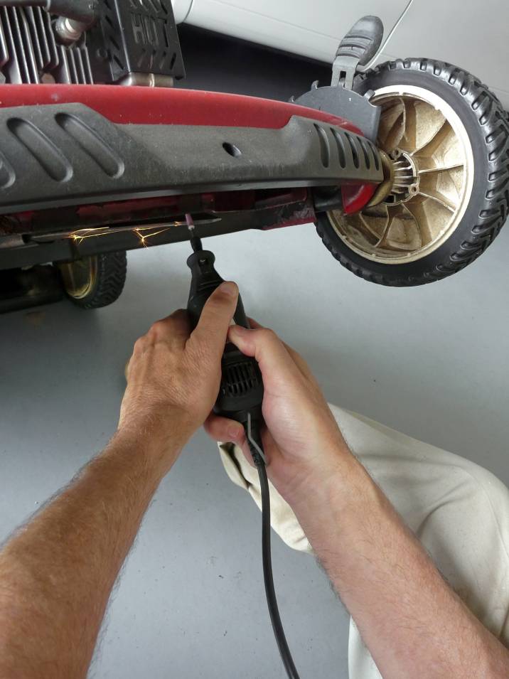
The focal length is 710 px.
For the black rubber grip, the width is 2 in.
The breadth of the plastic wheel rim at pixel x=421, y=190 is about 7 in.
